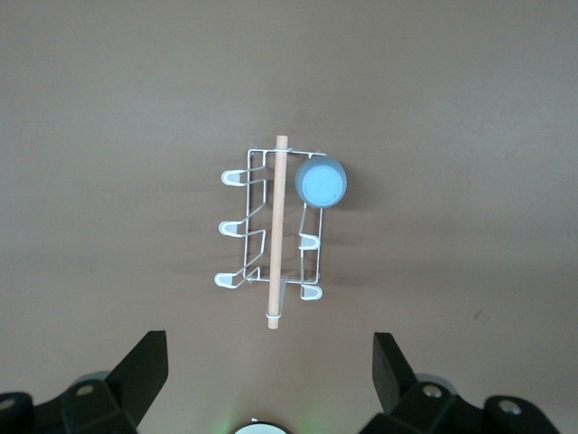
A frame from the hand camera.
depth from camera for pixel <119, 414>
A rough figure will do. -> 9 cm
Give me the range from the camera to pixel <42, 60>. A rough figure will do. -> 59 cm
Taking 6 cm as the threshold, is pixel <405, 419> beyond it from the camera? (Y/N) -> Y
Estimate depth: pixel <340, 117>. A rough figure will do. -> 59 cm
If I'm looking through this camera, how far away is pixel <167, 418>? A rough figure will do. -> 69 cm
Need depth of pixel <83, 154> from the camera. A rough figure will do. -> 61 cm
